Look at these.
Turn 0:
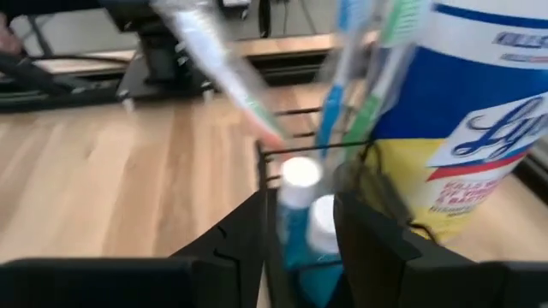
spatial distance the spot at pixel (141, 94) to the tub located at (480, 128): 36.4 cm
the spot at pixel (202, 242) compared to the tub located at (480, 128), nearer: The spot at pixel (202, 242)
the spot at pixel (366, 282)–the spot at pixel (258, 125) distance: 10.7 cm
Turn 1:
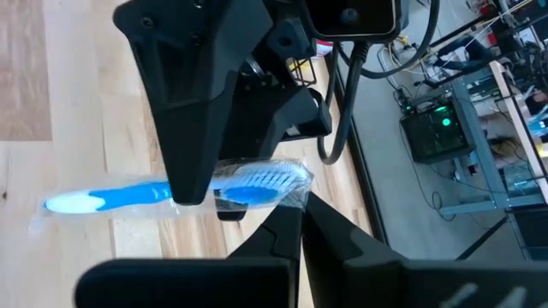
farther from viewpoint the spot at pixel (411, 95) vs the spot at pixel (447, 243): The spot at pixel (411, 95)
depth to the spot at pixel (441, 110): 269.6 cm
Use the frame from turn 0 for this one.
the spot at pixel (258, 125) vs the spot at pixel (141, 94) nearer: The spot at pixel (258, 125)
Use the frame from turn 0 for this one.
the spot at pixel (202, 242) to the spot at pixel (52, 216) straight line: 27.1 cm
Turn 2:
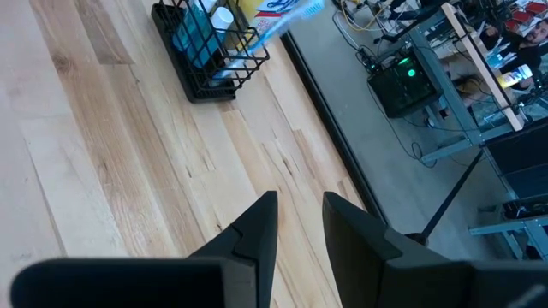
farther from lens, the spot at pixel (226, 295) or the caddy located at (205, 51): The caddy located at (205, 51)
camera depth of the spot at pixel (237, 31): 34.8 cm
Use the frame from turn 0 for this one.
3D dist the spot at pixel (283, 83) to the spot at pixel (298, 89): 2.7 cm
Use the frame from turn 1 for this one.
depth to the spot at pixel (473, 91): 287.4 cm
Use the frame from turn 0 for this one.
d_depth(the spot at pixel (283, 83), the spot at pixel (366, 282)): 35.0 cm
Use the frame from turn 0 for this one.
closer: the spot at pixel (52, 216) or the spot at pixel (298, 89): The spot at pixel (52, 216)
